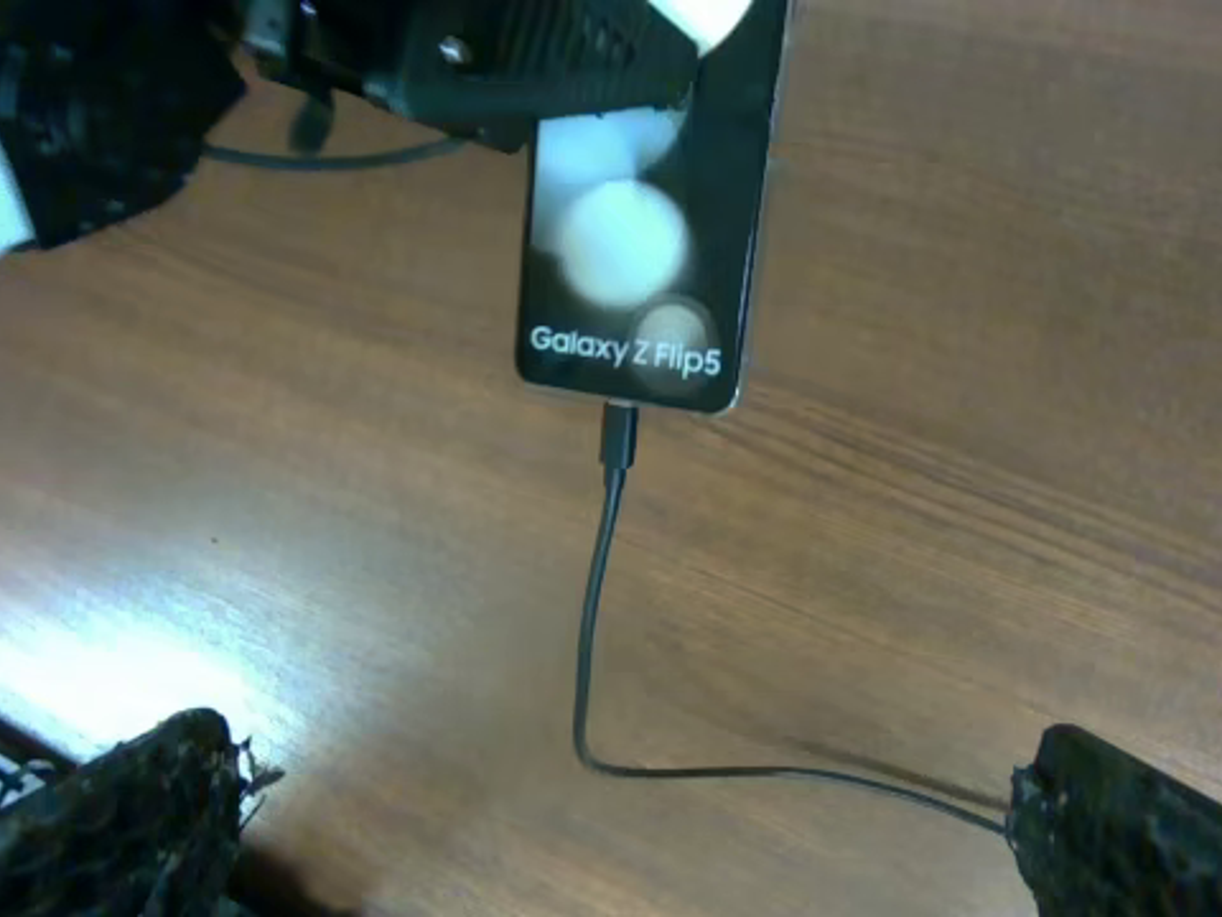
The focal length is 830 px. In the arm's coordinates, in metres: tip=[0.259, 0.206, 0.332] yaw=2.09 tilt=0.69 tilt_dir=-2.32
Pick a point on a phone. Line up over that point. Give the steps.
Phone: at (650, 177)
Spot straight below the gripper: (799, 670)
Error right in the picture ≈ -0.021 m
Error up in the picture ≈ 0.134 m
Picture right, in the arm's axes = (cos(yaw), sin(yaw)) = (cos(2.09), sin(2.09)) = (-0.496, 0.868)
Picture up, in the arm's axes = (-sin(yaw), cos(yaw)) = (-0.868, -0.496)
Move = error right · picture right + error up · picture up = -0.021 · (-0.496, 0.868) + 0.134 · (-0.868, -0.496) = (-0.106, -0.085) m
Target = tip + move = (0.259, 0.206) + (-0.106, -0.085) = (0.153, 0.121) m
Length of the move = √((-0.106)² + (-0.085)²) = 0.136 m
Lined up before the move (within 0.02 m)? 0.136 ≥ 0.02, so no
